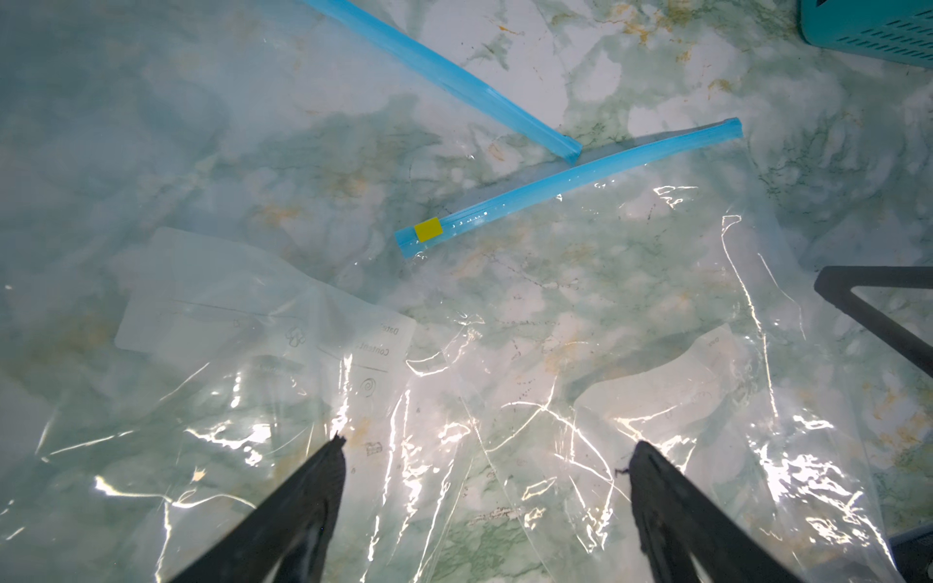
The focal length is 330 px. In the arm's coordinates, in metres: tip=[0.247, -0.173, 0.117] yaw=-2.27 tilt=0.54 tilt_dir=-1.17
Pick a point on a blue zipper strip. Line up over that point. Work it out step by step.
Blue zipper strip: at (565, 180)
Spot straight below the gripper: (436, 364)
Error right in the picture ≈ 0.085 m
Error up in the picture ≈ 0.108 m
Picture right, in the arm's axes = (cos(yaw), sin(yaw)) = (cos(-2.27), sin(-2.27)) = (-0.644, -0.765)
Picture up, in the arm's axes = (-sin(yaw), cos(yaw)) = (0.765, -0.644)
Move = error right × picture right + error up × picture up = 0.085 × (-0.644, -0.765) + 0.108 × (0.765, -0.644) = (0.028, -0.135) m
Goal = tip + move = (0.247, -0.173) + (0.028, -0.135) = (0.275, -0.308) m
Distance to move = √(0.028² + (-0.135)²) = 0.138 m
Lined up before moving (within 0.02 m)? 0.138 ≥ 0.02, so no
